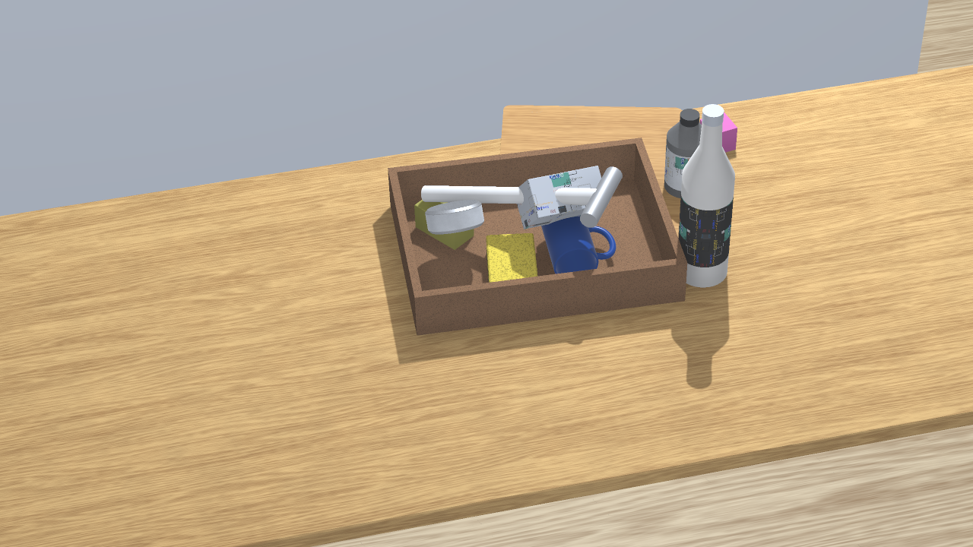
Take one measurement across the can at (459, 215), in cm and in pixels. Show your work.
Physical span ≈ 8.3 cm
Edges: (426, 221), (482, 212)
Span in pixels = √((482 - 426)² + (221 - 212)²) = 57 px
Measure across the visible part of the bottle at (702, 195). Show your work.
Physical span ≈ 7.4 cm
Edges: (681, 194), (733, 197)
Span in pixels = √((733 - 681)² + (197 - 194)²) = 52 px
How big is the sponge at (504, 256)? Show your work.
Physical span ≈ 7.1 cm
Edges: (487, 258), (535, 255)
Span in pixels = √((535 - 487)² + (258 - 255)²) = 48 px
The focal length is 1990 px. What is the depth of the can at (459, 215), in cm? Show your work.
Depth = focal length × physical span / span in pixels = 1990 × 8.3 / 57 = 289.8 cm
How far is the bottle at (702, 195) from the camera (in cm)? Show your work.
Depth = focal length × physical span / span in pixels = 1990 × 7.4 / 52 = 283.2 cm
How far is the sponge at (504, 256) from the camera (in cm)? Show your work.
Depth = focal length × physical span / span in pixels = 1990 × 7.1 / 48 = 294.4 cm
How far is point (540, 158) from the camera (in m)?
3.086
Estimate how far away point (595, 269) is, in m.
2.881
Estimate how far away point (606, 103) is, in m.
3.708
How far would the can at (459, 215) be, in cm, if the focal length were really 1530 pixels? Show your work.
Depth = focal length × physical span / span in pixels = 1530 × 8.3 / 57 = 222.8 cm
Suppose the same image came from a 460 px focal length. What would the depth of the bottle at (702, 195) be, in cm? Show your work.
Depth = focal length × physical span / span in pixels = 460 × 7.4 / 52 = 65.5 cm
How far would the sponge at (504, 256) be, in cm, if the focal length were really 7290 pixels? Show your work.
Depth = focal length × physical span / span in pixels = 7290 × 7.1 / 48 = 1078.3 cm
